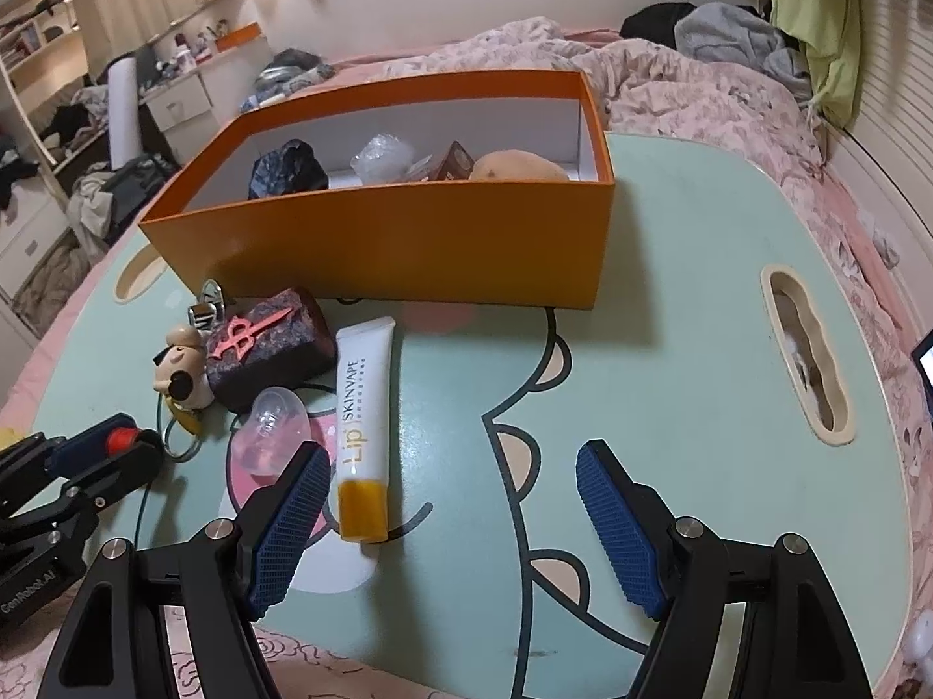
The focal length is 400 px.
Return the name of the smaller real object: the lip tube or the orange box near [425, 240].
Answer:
The lip tube.
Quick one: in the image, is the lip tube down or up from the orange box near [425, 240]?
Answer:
Down.
